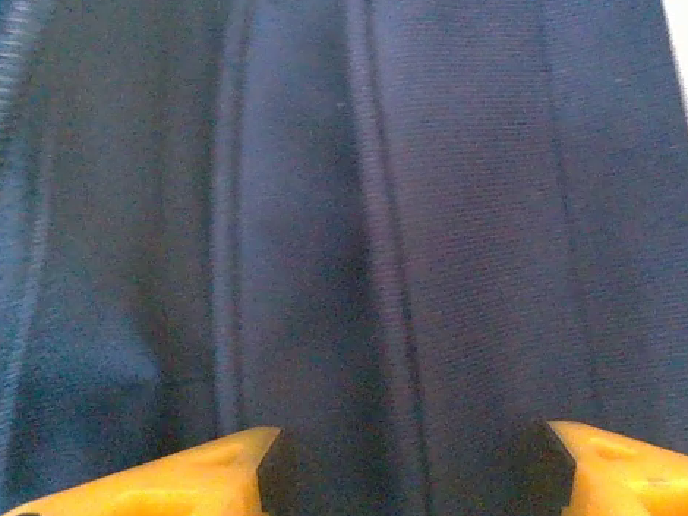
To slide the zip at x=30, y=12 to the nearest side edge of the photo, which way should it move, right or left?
left
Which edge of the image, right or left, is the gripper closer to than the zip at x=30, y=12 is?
right
